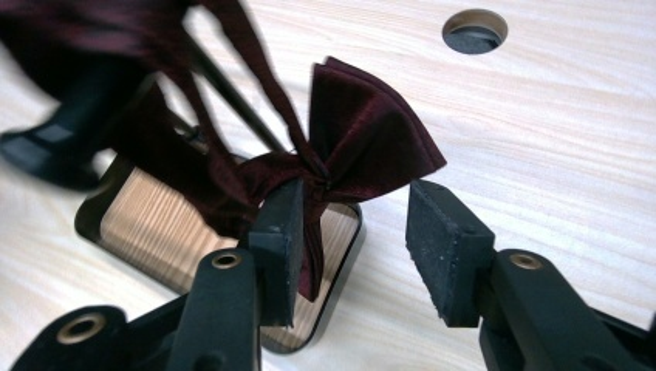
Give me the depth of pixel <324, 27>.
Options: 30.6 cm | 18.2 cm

30.6 cm

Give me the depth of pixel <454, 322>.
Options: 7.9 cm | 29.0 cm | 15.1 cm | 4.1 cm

7.9 cm

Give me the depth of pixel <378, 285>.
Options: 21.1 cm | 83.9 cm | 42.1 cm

21.1 cm

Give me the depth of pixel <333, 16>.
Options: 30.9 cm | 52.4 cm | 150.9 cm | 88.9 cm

30.9 cm

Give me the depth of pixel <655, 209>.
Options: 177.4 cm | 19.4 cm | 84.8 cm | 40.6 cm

19.4 cm

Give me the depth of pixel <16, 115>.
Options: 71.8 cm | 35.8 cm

35.8 cm

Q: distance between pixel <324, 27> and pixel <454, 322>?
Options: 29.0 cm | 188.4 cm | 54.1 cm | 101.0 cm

29.0 cm

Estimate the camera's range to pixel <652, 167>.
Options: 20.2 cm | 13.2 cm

20.2 cm

